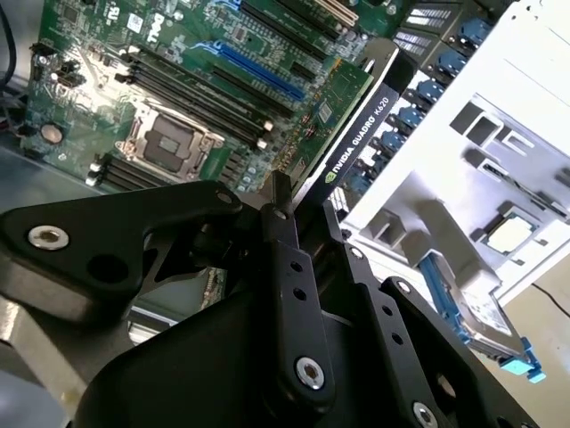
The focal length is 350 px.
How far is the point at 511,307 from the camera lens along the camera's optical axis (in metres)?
0.608

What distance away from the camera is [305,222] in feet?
0.463

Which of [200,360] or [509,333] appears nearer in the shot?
[200,360]

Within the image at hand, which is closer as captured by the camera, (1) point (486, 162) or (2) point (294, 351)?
(2) point (294, 351)

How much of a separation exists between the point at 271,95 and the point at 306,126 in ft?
0.711

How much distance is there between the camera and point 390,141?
0.251 m

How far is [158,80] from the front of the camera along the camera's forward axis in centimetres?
34.5

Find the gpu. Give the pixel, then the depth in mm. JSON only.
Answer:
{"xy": [356, 117], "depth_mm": 124}

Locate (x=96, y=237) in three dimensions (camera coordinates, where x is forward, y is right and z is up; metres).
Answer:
(0.070, -0.038, -0.005)

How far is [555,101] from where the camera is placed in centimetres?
37.6

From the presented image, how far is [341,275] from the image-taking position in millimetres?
112

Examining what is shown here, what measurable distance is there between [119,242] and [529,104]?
0.446m

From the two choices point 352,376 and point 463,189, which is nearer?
point 352,376

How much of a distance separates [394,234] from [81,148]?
0.370m

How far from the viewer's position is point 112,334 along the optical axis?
0.066 meters

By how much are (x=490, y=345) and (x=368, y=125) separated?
334mm

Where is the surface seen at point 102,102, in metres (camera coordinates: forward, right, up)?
(0.358, -0.186, 0.113)

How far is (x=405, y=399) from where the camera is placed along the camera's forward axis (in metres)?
0.065
